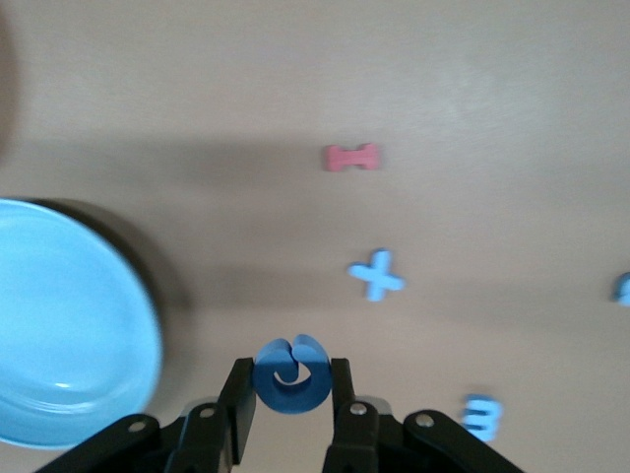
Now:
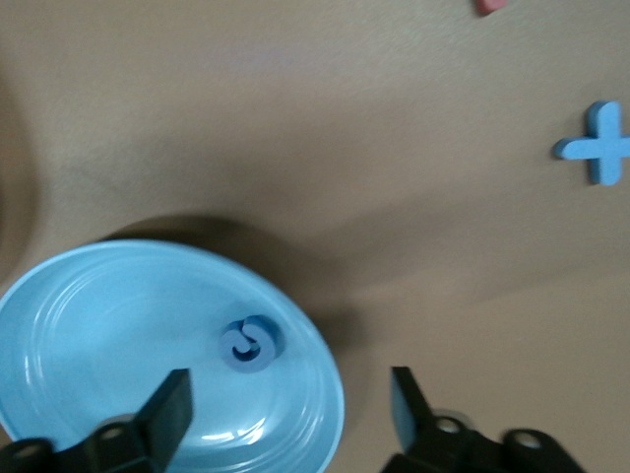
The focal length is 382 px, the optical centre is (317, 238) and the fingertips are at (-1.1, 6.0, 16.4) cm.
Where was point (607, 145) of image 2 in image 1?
[378, 276]
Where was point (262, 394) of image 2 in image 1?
[97, 357]
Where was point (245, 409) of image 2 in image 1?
[80, 363]
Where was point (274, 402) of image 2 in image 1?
[107, 364]
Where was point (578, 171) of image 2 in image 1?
[358, 286]
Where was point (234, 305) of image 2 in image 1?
[108, 282]
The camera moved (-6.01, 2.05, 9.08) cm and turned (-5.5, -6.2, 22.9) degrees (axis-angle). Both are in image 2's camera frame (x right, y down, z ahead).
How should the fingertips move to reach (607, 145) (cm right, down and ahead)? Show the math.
Same point in image 1: (378, 276)
Lens distortion: small
Corrected for the turn = (378, 276) rotated by (5.5, 6.2, -22.9) degrees = (423, 205)
Disparity in x = 423 - 607 = -184 px
Pixels from centre = 423 - 317 = 106 px
Depth = (focal length * move right - pixels from centre * move ahead) / disparity = (382 * (-6.01) - 106 * 9.08) / (-184) = (-2295.82 - 962.48) / (-184) = -3258.3 / (-184) = 17.7 cm
Right of the camera ≈ 13.6 cm
Down from the camera ≈ -4.3 cm
From the fingertips = (right, down, depth) - fingertips = (13.6, -4.3, 17.7) - (-1.1, 6.0, 16.4) = (14.7, -10.3, 1.3) cm
Between the fingers? no
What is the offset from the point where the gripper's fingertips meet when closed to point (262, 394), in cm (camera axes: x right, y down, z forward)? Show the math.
Same point in image 1: (97, 357)
Lens distortion: small
Corrected for the turn = (97, 357) rotated by (5.5, 6.2, -22.9) degrees = (205, 376)
Disparity in x = 205 - 262 = -57 px
Pixels from centre = 205 - 317 = -112 px
Depth = (focal length * move right - pixels from centre * move ahead) / disparity = (382 * (-6.01) - (-112) * 9.08) / (-57) = (-2295.82 - (-1016.96)) / (-57) = -1278.86 / (-57) = 22.4 cm
Right of the camera = (x - centre x) * depth / focal length = (262 - 317) * 22.4 / 382 = -3.2 cm
Down from the camera = (y - centre y) * depth / focal length = (394 - 238) * 22.4 / 382 = 9.1 cm
From the fingertips = (right, down, depth) - fingertips = (-3.2, 9.1, 22.4) - (-1.1, 6.0, 16.4) = (-2.1, 3.1, 6.0) cm
Between the fingers? no
